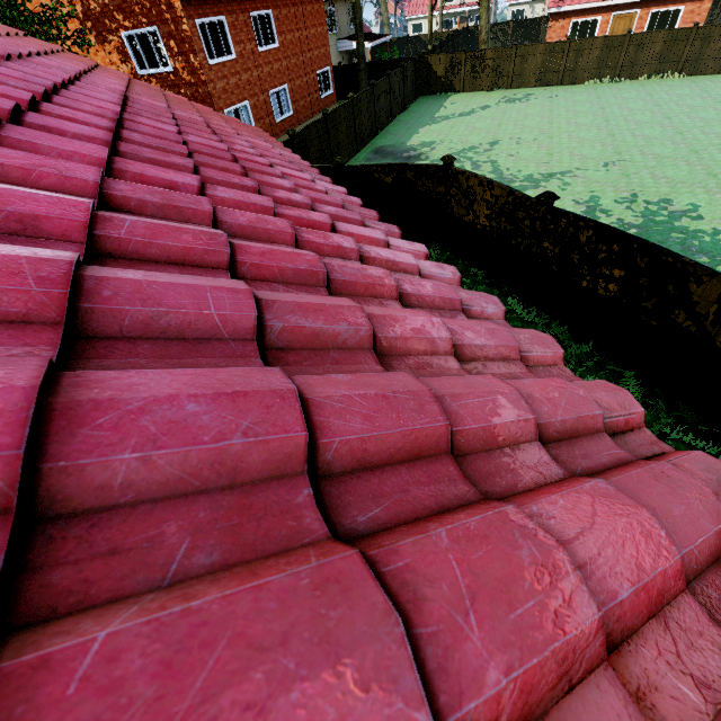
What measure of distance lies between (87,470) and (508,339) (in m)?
1.98

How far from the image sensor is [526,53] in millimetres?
24297

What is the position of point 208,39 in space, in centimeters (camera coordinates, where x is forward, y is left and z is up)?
(1520, 639, 1352)

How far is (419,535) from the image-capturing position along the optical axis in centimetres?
78

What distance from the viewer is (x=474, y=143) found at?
17.9 m

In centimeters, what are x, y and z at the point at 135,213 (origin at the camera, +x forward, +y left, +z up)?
(180, 112, 73)

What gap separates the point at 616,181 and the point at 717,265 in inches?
219

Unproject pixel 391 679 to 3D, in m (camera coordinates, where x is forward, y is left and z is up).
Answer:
(0.51, -0.04, -0.45)

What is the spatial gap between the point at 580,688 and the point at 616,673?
6.1 inches

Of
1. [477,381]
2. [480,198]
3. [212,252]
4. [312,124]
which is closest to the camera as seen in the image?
[477,381]

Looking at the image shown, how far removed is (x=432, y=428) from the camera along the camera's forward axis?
3.59 feet

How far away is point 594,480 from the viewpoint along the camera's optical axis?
3.89ft

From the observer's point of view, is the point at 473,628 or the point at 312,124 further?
the point at 312,124

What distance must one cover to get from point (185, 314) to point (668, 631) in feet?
5.11

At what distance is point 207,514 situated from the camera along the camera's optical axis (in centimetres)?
71

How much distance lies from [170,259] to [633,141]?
2094 cm

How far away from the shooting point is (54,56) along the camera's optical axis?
511cm

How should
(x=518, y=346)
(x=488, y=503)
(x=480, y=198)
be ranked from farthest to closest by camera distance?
(x=480, y=198)
(x=518, y=346)
(x=488, y=503)

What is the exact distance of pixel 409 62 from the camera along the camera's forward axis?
24469mm

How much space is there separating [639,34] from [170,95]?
2967 cm

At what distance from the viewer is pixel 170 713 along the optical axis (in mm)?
412

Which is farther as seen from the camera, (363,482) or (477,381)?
(477,381)

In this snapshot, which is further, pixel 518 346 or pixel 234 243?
pixel 518 346
